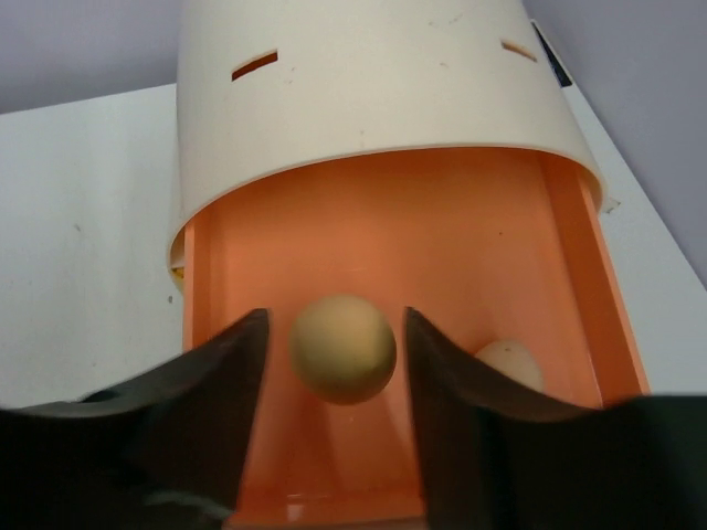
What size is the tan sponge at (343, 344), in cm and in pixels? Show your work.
True size ≈ 3.6 cm
Opposite edges: (343, 295), (343, 404)
Size in the image = 404 − 295 = 109 px
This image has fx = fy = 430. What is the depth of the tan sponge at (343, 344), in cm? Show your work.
Depth = focal length × true size / size in the image = 430 × 3.6 / 109 = 14.2 cm
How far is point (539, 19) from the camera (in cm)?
53.9
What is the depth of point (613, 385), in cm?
19.2
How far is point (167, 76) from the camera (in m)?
0.50
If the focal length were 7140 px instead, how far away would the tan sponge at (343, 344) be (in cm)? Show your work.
Depth = focal length × true size / size in the image = 7140 × 3.6 / 109 = 235.8 cm
